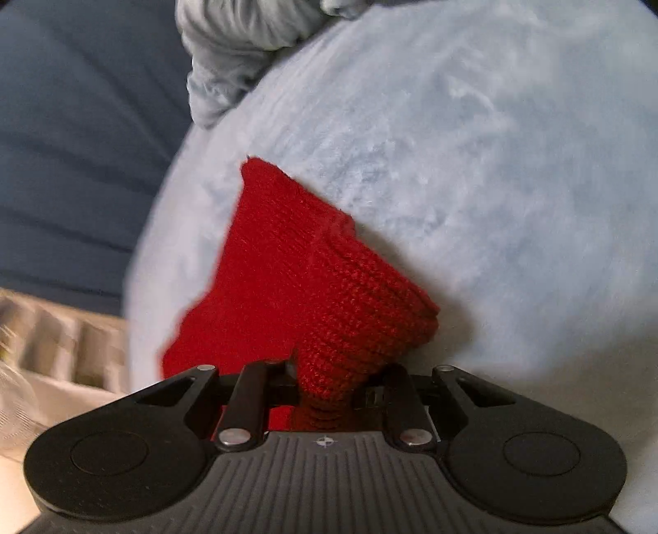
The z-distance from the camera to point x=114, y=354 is 110.7 cm.
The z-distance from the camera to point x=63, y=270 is 99.3 cm.
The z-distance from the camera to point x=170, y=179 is 112.6 cm.
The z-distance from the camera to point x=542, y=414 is 5.6 cm.
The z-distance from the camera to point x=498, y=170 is 14.7 cm.
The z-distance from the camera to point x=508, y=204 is 13.9 cm.
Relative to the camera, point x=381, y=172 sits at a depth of 22.0 cm.
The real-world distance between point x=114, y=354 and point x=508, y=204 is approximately 148.5 cm.
